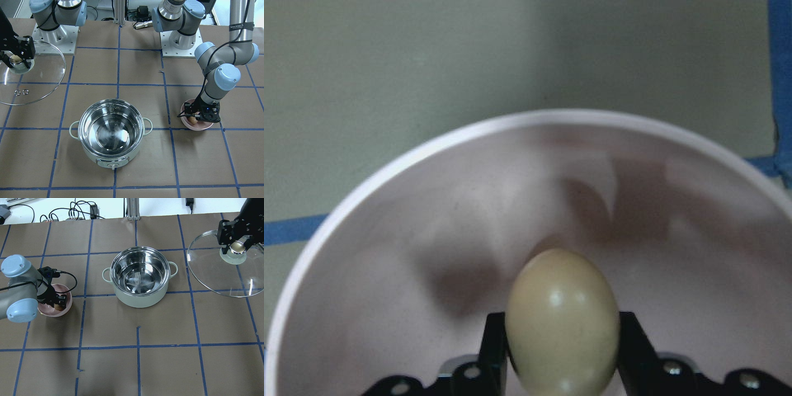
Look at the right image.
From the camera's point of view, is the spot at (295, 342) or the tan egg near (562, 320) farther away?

tan egg near (562, 320)

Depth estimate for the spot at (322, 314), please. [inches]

4.1

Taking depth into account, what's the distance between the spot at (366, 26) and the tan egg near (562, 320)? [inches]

5.2

